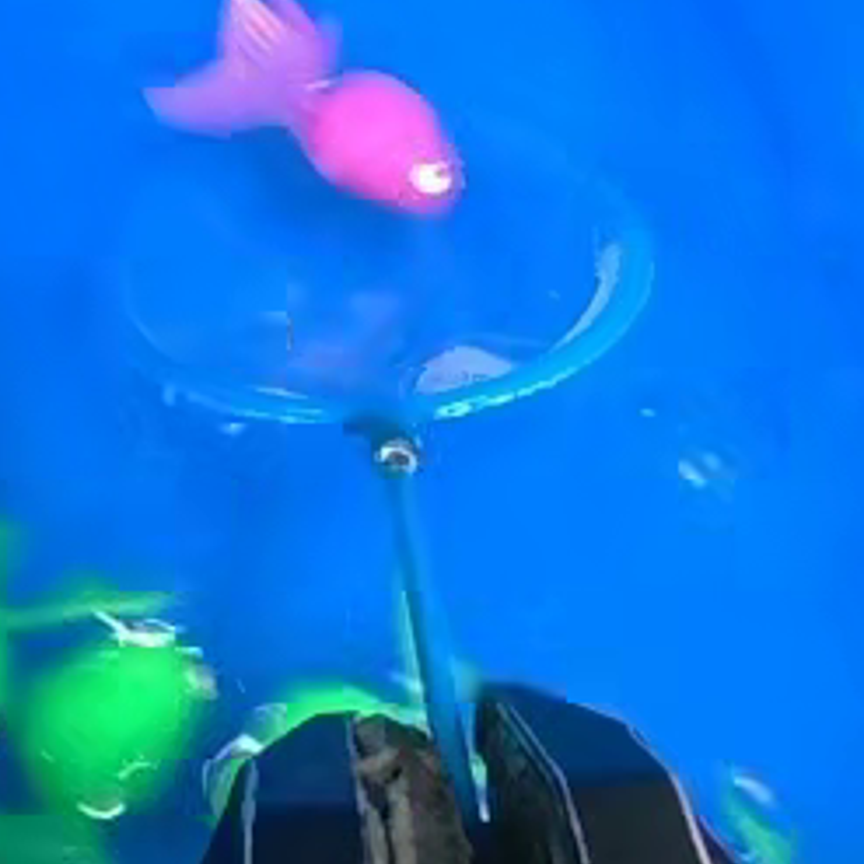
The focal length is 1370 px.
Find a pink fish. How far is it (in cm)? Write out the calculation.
Position in the image: (327, 120)
Endpoints: (223, 53), (433, 216)
Apparent size = √((433 - 223)² + (216 - 53)²) = 266 px
Real size ≈ 3.7 cm
Distance from the camera = focal length × real size / apparent size = 1370 × 3.7 / 266 = 19.1 cm
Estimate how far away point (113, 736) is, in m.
0.141
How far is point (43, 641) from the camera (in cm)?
15.3
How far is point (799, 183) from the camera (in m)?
0.200
